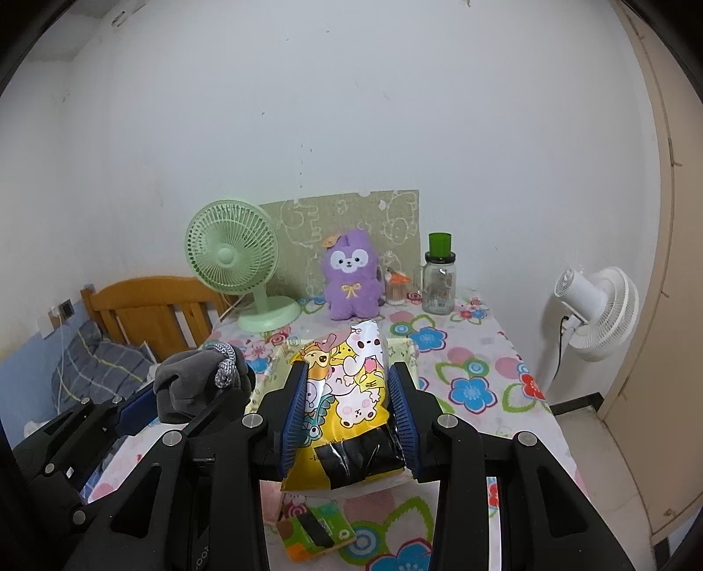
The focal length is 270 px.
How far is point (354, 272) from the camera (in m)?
0.622
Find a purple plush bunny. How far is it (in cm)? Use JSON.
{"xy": [352, 292], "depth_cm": 61.5}
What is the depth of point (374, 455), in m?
0.087
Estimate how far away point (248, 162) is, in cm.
62.4
